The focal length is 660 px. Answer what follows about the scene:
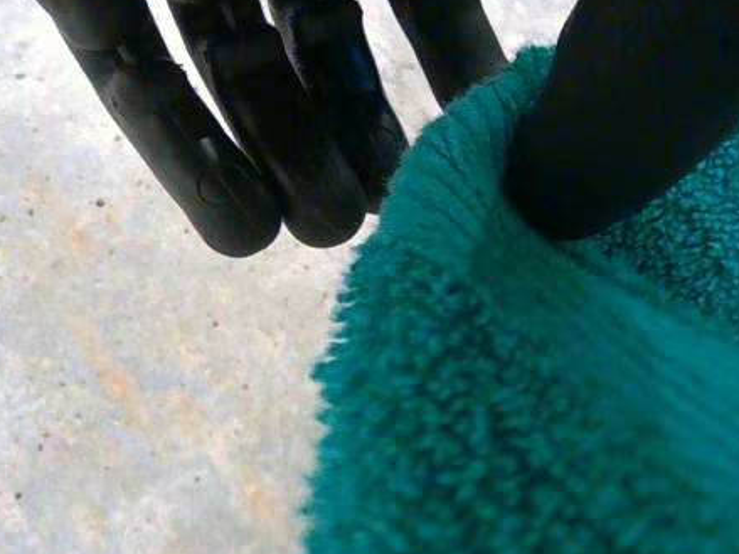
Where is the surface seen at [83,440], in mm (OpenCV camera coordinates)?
(-236, 135, 559)

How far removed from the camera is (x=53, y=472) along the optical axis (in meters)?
0.554

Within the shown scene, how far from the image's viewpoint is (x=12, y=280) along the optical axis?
0.589m

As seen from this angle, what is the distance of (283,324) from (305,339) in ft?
0.077

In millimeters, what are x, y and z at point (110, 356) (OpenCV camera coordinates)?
(-220, 67, 573)

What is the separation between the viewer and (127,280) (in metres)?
0.589

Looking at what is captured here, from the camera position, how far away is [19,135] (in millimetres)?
625

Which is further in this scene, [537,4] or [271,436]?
[537,4]

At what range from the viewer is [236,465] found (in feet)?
1.811

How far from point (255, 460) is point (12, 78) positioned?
0.434 m

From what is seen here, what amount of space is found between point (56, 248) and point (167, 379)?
0.158m

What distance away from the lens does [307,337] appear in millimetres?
578

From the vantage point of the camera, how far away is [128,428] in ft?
1.837

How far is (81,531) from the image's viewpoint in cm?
54.3

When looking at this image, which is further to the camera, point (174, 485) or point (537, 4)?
point (537, 4)

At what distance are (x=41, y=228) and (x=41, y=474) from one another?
21.2 cm

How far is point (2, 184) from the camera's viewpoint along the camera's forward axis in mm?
612

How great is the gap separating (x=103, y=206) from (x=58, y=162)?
6.3 centimetres

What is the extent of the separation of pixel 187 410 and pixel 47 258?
0.613ft

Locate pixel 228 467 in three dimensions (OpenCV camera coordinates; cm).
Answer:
(-11.5, 15.6, 55.2)
